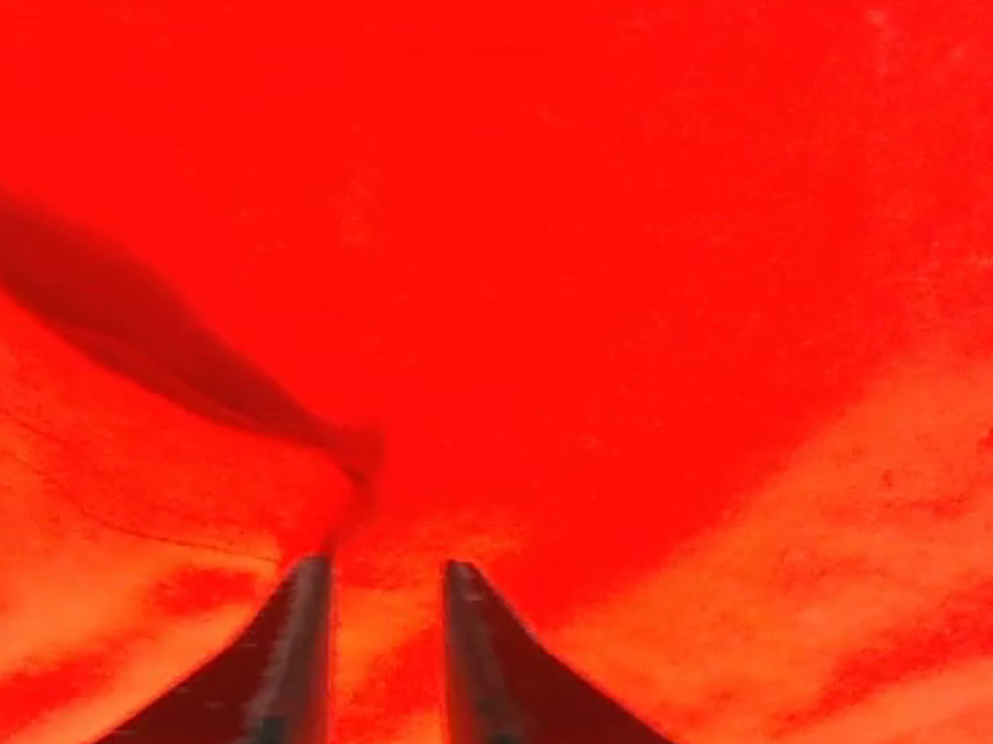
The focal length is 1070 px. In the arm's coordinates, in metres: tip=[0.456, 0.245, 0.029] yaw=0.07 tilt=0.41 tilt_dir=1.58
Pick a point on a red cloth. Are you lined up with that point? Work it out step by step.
Red cloth: pixel (744, 172)
Going straight down, the gripper lands at: (381, 530)
Gap right in the picture ≈ 0.048 m
Gap up in the picture ≈ 0.054 m
Picture right, in the arm's axes = (cos(yaw), sin(yaw)) = (cos(0.07), sin(0.07)) = (0.998, 0.070)
Picture up, in the arm's axes = (-sin(yaw), cos(yaw)) = (-0.070, 0.998)
Move = gap right * picture right + gap up * picture up = 0.048 * (0.998, 0.070) + 0.054 * (-0.070, 0.998) = (0.044, 0.057) m
Target = tip + move = (0.456, 0.245) + (0.044, 0.057) = (0.500, 0.302) m
Distance to move = sqrt(0.044^2 + 0.057^2) = 0.072 m
Lined up (within 0.02 m)? 0.072 >= 0.02, so no
